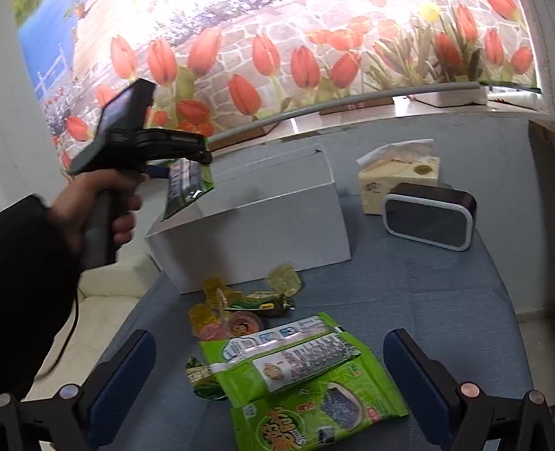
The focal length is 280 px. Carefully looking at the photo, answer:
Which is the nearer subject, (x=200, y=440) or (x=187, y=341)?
(x=200, y=440)

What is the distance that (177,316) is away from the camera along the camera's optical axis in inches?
14.99

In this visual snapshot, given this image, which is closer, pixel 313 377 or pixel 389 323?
pixel 313 377

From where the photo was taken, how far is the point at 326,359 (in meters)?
0.22

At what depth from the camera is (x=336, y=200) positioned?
331mm

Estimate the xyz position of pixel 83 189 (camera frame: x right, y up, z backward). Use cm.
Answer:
(-18.0, 3.8, -21.1)

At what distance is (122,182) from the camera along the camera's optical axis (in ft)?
0.79

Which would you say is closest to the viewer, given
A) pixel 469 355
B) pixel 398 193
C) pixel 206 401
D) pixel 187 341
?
pixel 469 355

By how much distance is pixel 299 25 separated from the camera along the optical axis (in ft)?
1.48

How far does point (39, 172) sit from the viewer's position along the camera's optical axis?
86.5cm

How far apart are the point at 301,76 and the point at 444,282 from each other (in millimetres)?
468

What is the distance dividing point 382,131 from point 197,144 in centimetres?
40.8

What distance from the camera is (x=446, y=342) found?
217 mm

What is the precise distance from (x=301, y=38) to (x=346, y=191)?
356 mm

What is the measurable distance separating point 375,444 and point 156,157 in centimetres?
33.9

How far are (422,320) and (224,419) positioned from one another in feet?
0.75

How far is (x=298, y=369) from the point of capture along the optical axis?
0.676 feet

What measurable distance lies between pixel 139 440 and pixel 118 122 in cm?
34.7

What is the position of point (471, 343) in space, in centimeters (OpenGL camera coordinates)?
(19.2, -11.0, -20.2)

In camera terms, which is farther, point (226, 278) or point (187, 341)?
point (226, 278)

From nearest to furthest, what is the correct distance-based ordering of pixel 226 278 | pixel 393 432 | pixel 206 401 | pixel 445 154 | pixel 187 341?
pixel 393 432
pixel 206 401
pixel 187 341
pixel 226 278
pixel 445 154

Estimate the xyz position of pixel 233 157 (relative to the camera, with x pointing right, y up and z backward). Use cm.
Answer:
(-10.8, 16.9, -66.4)

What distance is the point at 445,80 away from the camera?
45.5cm
